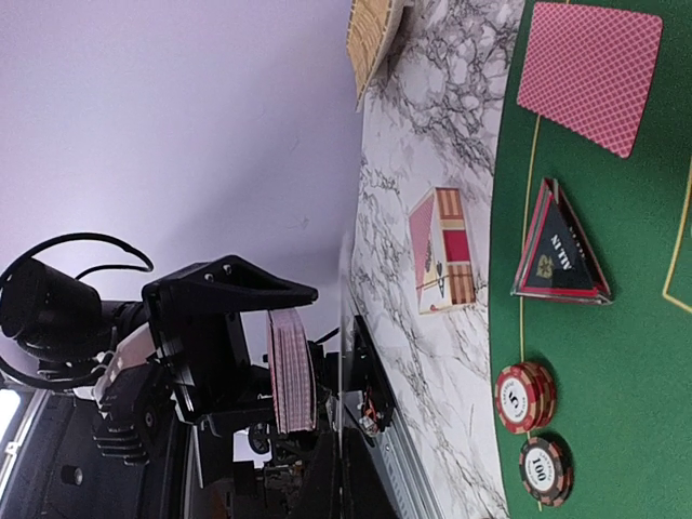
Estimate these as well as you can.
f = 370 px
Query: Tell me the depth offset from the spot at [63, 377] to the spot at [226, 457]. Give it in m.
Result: 0.812 m
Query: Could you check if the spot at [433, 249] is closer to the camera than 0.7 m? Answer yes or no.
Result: Yes
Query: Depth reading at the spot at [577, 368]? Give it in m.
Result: 0.151 m
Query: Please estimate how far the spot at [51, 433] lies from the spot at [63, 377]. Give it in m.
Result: 4.055 m
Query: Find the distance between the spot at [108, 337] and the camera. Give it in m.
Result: 0.230 m
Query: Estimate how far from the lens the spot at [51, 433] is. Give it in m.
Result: 2.737 m
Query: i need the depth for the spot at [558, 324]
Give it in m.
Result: 0.168 m
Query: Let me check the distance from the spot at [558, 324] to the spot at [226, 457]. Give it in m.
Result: 1.176 m
